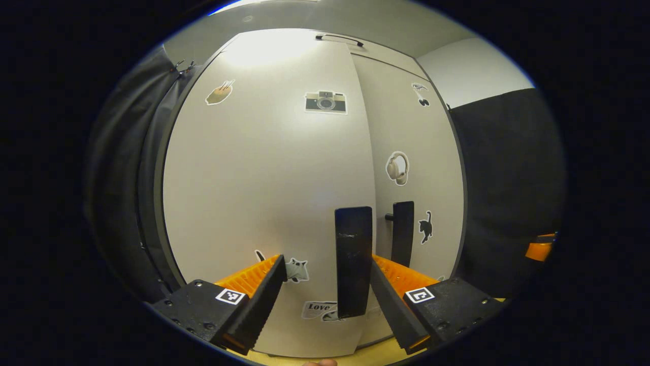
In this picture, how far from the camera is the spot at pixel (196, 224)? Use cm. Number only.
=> 12.3
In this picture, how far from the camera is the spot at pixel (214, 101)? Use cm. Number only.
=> 14.2
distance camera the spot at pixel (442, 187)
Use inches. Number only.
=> 8.8
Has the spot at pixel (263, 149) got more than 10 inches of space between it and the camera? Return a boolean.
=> false
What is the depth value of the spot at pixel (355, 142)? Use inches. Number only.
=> 6.3
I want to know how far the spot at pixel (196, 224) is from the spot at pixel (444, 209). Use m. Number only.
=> 0.348
